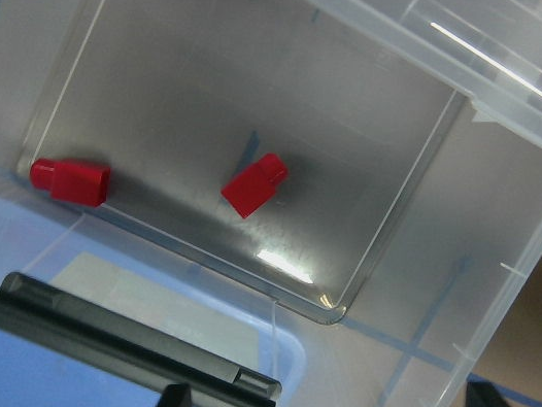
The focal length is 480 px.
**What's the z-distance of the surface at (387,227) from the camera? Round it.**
45 centimeters.

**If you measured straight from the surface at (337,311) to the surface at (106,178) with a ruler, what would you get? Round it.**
25 centimeters.

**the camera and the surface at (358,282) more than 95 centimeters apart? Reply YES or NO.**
NO.

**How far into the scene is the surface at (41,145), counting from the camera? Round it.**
42 centimeters.

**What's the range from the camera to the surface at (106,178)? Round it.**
41 centimeters.

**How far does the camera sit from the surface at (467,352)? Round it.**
32 centimeters.

